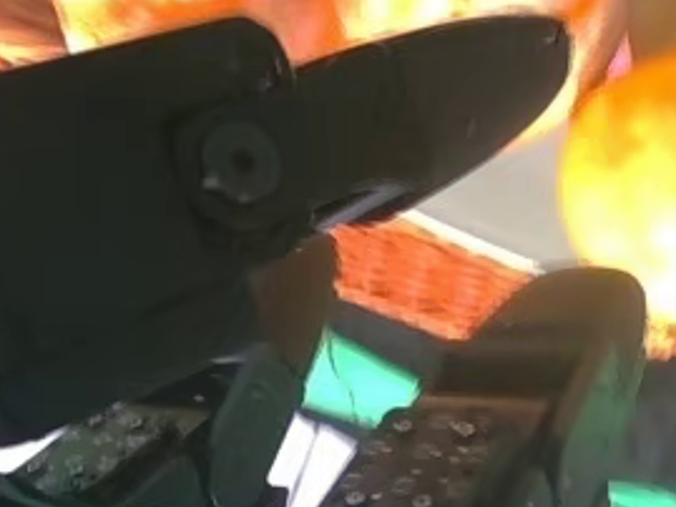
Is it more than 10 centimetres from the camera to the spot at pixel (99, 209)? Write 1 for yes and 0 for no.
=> 0
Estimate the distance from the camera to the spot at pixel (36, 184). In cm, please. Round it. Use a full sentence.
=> The spot at pixel (36, 184) has a depth from the camera of 7 centimetres.
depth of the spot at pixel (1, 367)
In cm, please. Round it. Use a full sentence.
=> The depth of the spot at pixel (1, 367) is 7 centimetres.
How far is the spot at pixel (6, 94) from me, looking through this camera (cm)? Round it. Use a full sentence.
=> The camera depth at the spot at pixel (6, 94) is 7 centimetres.
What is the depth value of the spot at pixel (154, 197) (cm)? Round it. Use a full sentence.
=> The depth of the spot at pixel (154, 197) is 8 centimetres.
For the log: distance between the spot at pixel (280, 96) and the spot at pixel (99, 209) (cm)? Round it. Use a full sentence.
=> Between the spot at pixel (280, 96) and the spot at pixel (99, 209), the distance is 2 centimetres.
